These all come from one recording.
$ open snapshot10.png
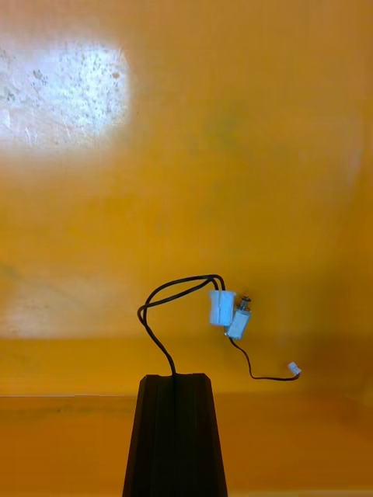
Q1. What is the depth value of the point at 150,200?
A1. roughly 7.0 inches

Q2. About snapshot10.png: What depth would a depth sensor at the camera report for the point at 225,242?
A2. roughly 7.4 inches

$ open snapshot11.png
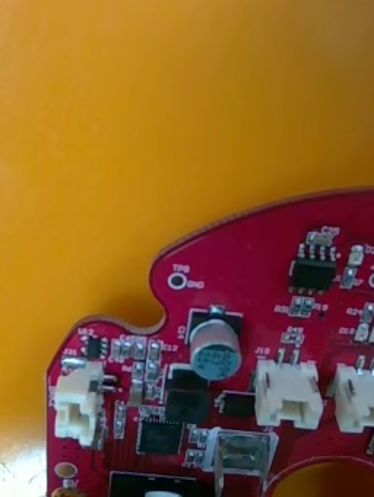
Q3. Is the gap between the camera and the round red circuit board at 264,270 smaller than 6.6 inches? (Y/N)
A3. Y

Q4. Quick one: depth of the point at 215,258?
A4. roughly 3.0 inches

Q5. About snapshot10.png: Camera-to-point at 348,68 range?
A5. roughly 6.3 inches

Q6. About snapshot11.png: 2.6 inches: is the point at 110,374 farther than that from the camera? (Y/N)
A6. Y

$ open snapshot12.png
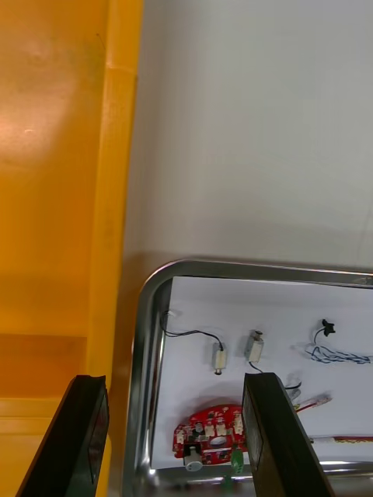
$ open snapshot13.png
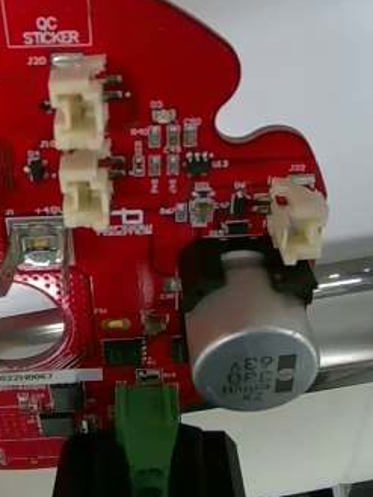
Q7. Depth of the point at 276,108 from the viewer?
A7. roughly 5.9 inches

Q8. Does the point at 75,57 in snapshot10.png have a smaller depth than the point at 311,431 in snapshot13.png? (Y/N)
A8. Y

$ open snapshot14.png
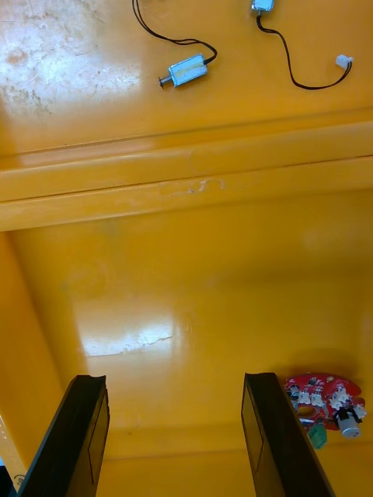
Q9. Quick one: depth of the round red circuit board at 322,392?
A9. roughly 10.1 inches

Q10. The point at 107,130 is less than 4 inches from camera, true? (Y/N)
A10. N

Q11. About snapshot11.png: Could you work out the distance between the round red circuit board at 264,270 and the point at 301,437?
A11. roughly 1.2 inches

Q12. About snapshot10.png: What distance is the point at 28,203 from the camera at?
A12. roughly 6.9 inches

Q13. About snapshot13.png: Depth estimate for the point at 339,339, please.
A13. roughly 7.2 inches

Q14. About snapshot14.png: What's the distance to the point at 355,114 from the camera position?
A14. roughly 7.4 inches

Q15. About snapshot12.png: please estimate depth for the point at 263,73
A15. roughly 9.0 inches

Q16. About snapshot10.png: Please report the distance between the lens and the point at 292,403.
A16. roughly 8.8 inches

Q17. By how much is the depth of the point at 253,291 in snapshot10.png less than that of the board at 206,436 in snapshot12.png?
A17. 3.3 inches

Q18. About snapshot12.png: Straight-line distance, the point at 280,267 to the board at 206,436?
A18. roughly 7.0 inches

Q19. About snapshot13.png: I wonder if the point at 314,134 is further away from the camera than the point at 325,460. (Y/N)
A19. N

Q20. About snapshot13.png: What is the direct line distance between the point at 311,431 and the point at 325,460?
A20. roughly 1.1 inches

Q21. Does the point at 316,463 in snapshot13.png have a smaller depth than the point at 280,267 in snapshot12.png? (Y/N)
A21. N

